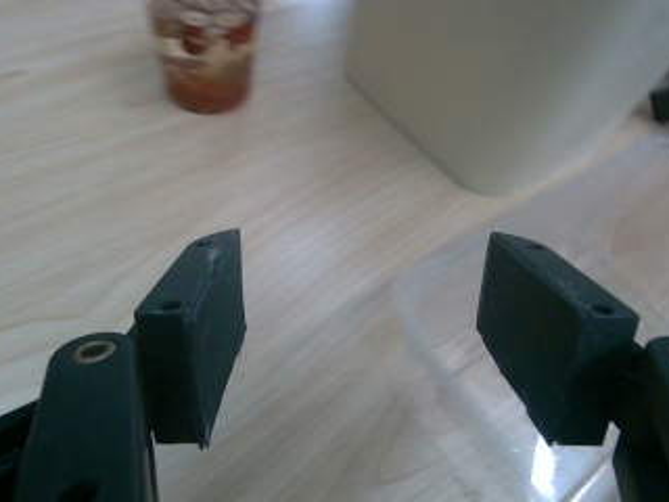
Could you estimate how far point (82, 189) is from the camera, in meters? Relative to the camera, point (82, 189) sits at a depth of 0.210 m.
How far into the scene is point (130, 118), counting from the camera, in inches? The depth of point (130, 118) is 9.5 in.
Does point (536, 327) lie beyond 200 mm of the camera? No
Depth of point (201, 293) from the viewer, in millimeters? Point (201, 293) is at a depth of 76 mm.
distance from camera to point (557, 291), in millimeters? Point (557, 291) has a depth from the camera of 79 mm.
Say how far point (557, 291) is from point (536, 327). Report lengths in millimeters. Going straight from point (557, 291) to point (536, 327) covers 9 mm.
